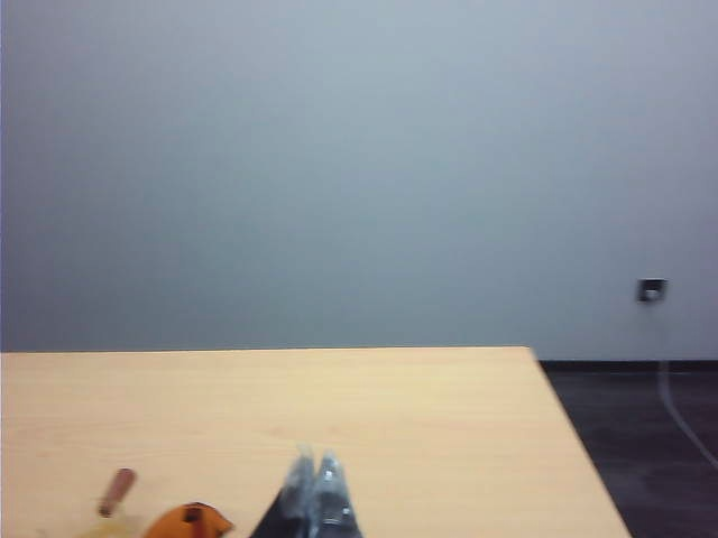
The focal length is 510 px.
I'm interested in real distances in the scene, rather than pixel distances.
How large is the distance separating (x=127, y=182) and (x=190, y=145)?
0.865ft

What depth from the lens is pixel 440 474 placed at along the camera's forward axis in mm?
530

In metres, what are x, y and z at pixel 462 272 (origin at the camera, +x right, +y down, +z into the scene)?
(0.360, 0.020, 1.887)

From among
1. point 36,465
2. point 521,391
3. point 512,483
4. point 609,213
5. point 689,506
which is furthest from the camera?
point 609,213

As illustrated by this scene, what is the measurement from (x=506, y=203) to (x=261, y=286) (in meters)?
0.934

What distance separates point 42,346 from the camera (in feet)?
6.665

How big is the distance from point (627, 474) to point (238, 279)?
1.440 m

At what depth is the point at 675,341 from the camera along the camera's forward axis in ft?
6.564

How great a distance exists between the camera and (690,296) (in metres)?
1.939

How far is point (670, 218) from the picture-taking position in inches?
72.28

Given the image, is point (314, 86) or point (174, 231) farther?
point (174, 231)

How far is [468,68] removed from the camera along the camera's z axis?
5.378ft

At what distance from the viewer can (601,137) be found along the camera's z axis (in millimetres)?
1728

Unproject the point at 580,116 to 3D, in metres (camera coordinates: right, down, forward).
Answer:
(0.713, -0.503, 1.700)

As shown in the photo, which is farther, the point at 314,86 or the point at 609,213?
the point at 609,213

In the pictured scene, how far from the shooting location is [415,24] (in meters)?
1.590

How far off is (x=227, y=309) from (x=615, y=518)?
1640 mm

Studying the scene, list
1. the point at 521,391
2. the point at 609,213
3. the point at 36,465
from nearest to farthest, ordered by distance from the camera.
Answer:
the point at 36,465, the point at 521,391, the point at 609,213

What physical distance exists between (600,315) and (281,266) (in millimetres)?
1230

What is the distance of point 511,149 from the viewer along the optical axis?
5.685 ft

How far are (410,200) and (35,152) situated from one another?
1289 mm

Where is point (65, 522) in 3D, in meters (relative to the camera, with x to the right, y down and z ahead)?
(-0.286, 0.244, 0.486)

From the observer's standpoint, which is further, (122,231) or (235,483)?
(122,231)
